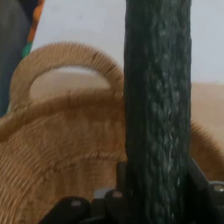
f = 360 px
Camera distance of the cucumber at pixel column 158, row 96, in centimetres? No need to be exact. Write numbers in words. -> fifteen centimetres
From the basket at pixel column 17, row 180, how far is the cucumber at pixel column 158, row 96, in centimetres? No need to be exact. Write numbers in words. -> twenty-five centimetres
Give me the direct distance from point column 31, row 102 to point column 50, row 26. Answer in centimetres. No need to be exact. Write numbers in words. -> fifteen centimetres
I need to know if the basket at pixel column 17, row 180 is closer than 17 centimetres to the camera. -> nope
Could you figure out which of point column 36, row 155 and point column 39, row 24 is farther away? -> point column 39, row 24
